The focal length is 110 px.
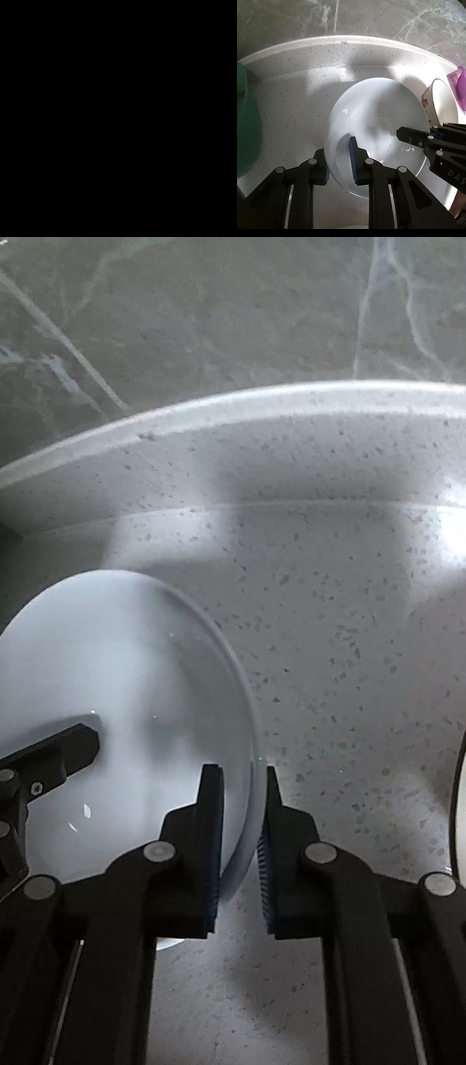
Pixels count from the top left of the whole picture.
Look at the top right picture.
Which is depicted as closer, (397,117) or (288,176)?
(288,176)

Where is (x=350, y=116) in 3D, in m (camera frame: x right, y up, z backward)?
(-0.001, -0.002, -0.127)

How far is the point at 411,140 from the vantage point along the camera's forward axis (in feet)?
0.397

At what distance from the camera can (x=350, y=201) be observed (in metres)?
0.132

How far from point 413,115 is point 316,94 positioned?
0.151 m

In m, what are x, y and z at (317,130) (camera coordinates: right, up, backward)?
(-0.051, -0.024, -0.155)

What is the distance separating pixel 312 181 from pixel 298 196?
0.72 inches

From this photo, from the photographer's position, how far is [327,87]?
175 millimetres

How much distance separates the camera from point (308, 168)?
0.062 metres

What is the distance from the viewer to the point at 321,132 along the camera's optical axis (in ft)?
0.512

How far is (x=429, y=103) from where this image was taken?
19.0cm

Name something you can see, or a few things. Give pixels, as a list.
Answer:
- pale blue-white bowl (376, 123)
- speckled white counter (294, 98)
- white bowl (442, 106)
- teal bowl (238, 123)

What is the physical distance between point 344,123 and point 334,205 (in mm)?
137

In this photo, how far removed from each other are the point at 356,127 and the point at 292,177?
0.092 m

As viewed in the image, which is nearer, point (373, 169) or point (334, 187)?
point (373, 169)

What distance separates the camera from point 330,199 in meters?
0.128

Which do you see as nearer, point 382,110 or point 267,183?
point 267,183

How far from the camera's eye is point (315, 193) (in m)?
0.126
